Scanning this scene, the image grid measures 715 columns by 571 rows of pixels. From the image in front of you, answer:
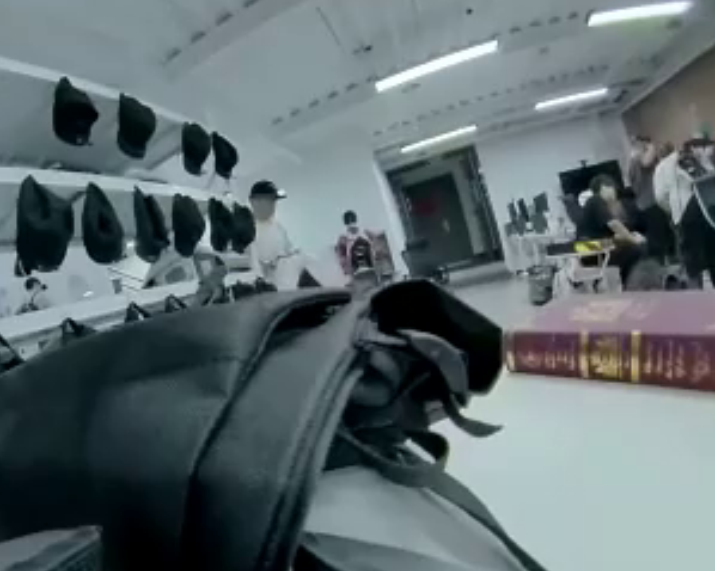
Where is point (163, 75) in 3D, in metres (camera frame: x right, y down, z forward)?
(-1.347, -1.749, 2.455)

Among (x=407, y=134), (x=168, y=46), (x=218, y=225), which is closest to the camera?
(x=218, y=225)

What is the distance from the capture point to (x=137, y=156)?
1213 mm

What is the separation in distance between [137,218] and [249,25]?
2.008 m

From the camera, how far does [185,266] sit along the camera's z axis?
1.650 meters

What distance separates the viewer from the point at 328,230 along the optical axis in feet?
17.590

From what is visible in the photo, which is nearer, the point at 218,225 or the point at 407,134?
the point at 218,225

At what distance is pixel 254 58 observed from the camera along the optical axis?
2.945 meters

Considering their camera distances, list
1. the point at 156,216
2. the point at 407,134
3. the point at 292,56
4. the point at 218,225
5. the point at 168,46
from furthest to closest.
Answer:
the point at 407,134 → the point at 292,56 → the point at 168,46 → the point at 218,225 → the point at 156,216

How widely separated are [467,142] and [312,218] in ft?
8.439

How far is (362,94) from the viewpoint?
13.783 feet

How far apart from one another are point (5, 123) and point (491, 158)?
580.2cm

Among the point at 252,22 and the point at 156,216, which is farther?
the point at 252,22

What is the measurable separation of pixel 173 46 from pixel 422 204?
4.251 meters

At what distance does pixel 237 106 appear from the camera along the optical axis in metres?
3.627

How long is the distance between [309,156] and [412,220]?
1.839 metres

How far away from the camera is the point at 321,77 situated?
3745mm

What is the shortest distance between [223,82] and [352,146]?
2.416 meters

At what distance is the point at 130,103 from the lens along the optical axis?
114.7 centimetres

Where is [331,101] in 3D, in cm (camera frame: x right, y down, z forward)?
(-18.8, -215.0, 425.9)

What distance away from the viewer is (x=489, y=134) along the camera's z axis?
555.7 centimetres

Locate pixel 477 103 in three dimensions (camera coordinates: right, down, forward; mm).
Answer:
(1848, -2603, 5491)
